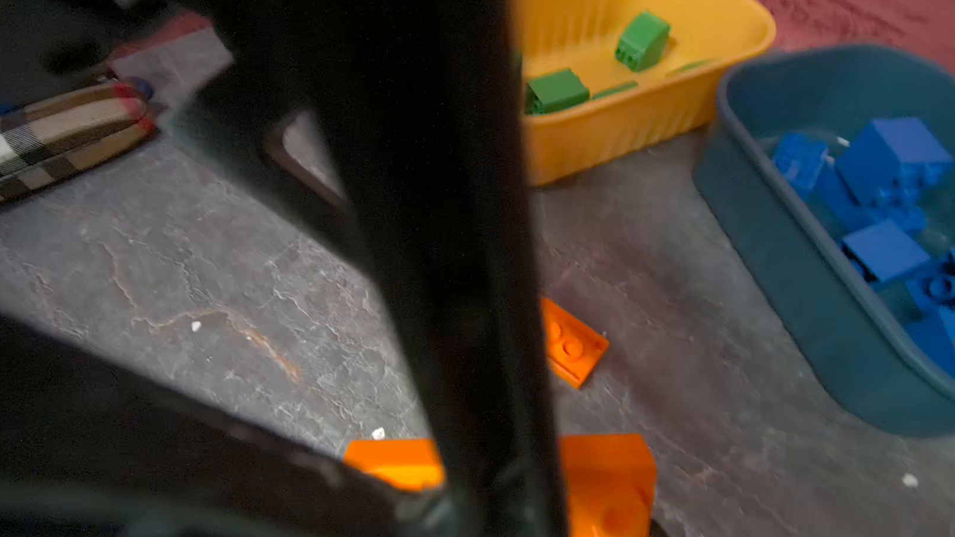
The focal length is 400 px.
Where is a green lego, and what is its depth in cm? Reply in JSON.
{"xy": [644, 40], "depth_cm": 35.4}
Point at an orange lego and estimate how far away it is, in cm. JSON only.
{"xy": [608, 462], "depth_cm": 7.5}
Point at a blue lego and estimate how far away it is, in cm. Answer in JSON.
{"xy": [895, 160], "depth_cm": 24.0}
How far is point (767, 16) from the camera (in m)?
0.296
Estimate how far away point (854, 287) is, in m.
0.188
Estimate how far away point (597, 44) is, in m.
0.387
